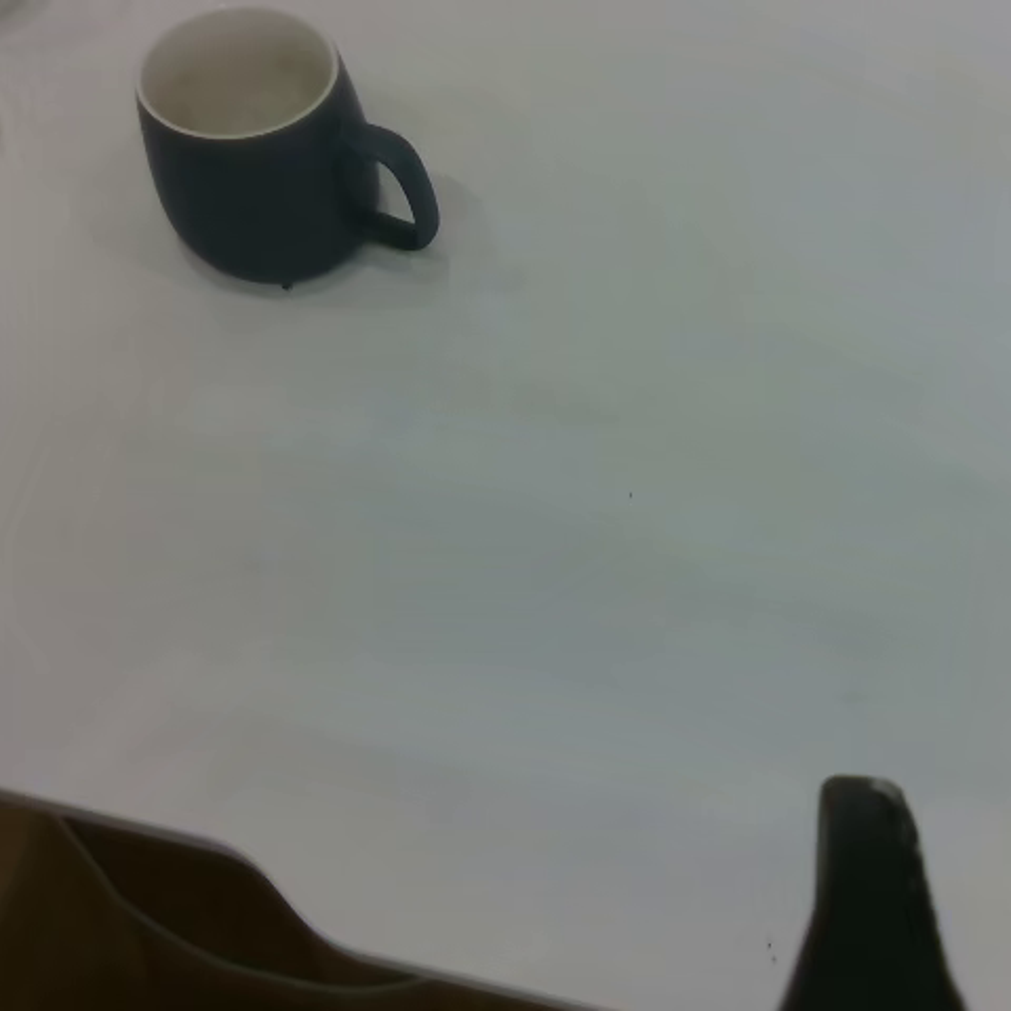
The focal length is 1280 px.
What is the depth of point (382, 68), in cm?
65.0
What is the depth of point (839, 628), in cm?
50.4
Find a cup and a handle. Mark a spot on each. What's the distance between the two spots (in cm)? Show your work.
Cup: pixel (266, 148), depth ≈ 50.2 cm
Handle: pixel (382, 146), depth ≈ 52.9 cm
Gap in the image plane ≈ 4.0 cm
Depth gap = 52.9 − 50.2 = 2.7 cm
Straight-line distance = √(gap in the image plane² + depth gap²) = √(4.0² + 2.7²) = 4.8 cm
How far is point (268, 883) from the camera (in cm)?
45.4
